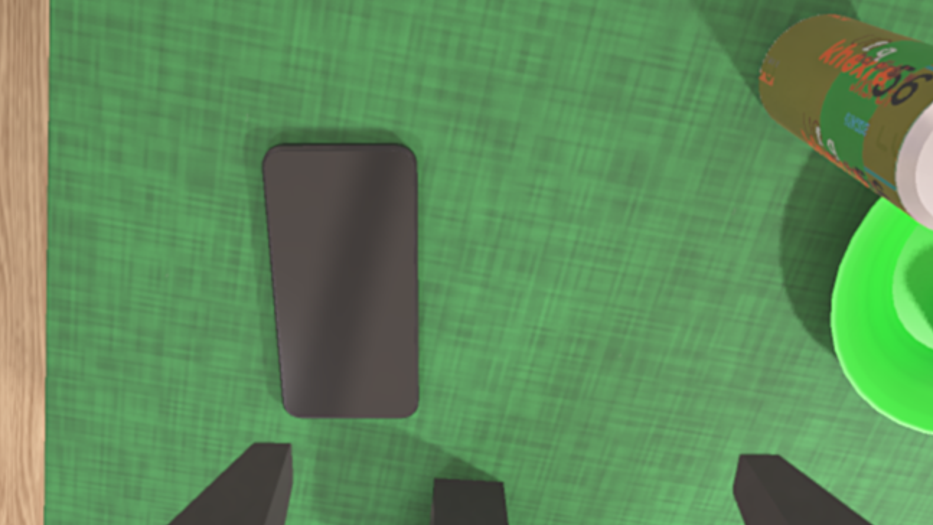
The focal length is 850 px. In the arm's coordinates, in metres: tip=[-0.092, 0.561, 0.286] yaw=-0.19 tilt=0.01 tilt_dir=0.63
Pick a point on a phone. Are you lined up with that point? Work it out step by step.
Phone: at (345, 277)
Spot straight below the gripper: (458, 81)
Error right in the picture ≈ -0.054 m
Error up in the picture ≈ -0.096 m
Picture right, in the arm's axes = (cos(yaw), sin(yaw)) = (cos(-0.19), sin(-0.19)) = (0.982, -0.189)
Picture up, in the arm's axes = (-sin(yaw), cos(yaw)) = (0.189, 0.982)
Move = error right × picture right + error up × picture up = -0.054 × (0.982, -0.189) + (-0.096) × (0.189, 0.982) = (-0.071, -0.084) m
Goal = tip + move = (-0.092, 0.561) + (-0.071, -0.084) = (-0.163, 0.477) m
Distance to move = √((-0.071)² + (-0.084)²) = 0.110 m
Lined up (within 0.02 m)? 0.110 ≥ 0.02, so no
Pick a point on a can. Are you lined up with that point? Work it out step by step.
Can: at (907, 120)
Spot straight below the gripper: (458, 81)
Error right in the picture ≈ 0.138 m
Error up in the picture ≈ 0.017 m (as if seen from straight overhead; perspective puts the point's pixel below the landing spot)
Picture right, in the arm's axes = (cos(yaw), sin(yaw)) = (cos(-0.19), sin(-0.19)) = (0.982, -0.189)
Picture up, in the arm's axes = (-sin(yaw), cos(yaw)) = (0.189, 0.982)
Move = error right × picture right + error up × picture up = 0.138 × (0.982, -0.189) + 0.017 × (0.189, 0.982) = (0.139, -0.009) m
Goal = tip + move = (-0.092, 0.561) + (0.139, -0.009) = (0.047, 0.552) m
Distance to move = √(0.139² + (-0.009)²) = 0.139 m
Lined up (within 0.02 m)? 0.139 ≥ 0.02, so no
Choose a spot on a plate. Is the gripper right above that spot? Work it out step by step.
Plate: at (913, 312)
Spot straight below the gripper: (458, 81)
Error right in the picture ≈ 0.236 m
Error up in the picture ≈ -0.114 m
Picture right, in the arm's axes = (cos(yaw), sin(yaw)) = (cos(-0.19), sin(-0.19)) = (0.982, -0.189)
Picture up, in the arm's axes = (-sin(yaw), cos(yaw)) = (0.189, 0.982)
Move = error right × picture right + error up × picture up = 0.236 × (0.982, -0.189) + (-0.114) × (0.189, 0.982) = (0.210, -0.157) m
Goal = tip + move = (-0.092, 0.561) + (0.210, -0.157) = (0.118, 0.404) m
Distance to move = √(0.210² + (-0.157)²) = 0.262 m
Lined up (within 0.02 m)? 0.262 ≥ 0.02, so no
